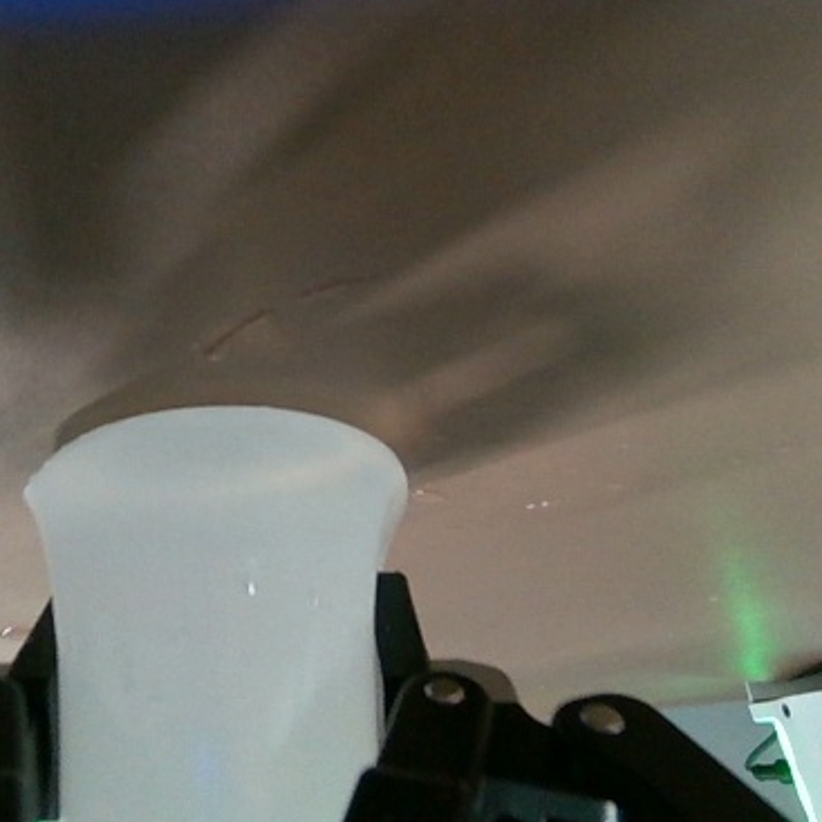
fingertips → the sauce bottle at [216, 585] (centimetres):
4.4
